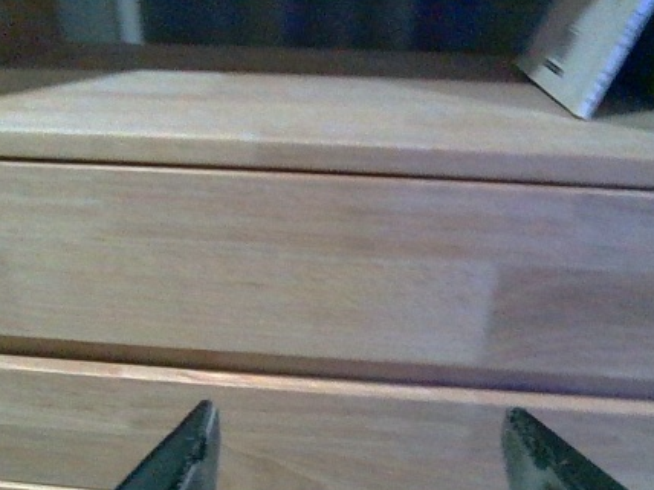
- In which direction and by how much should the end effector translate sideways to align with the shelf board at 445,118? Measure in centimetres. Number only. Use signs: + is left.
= -8.2
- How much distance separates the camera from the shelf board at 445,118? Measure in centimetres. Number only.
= 38.8
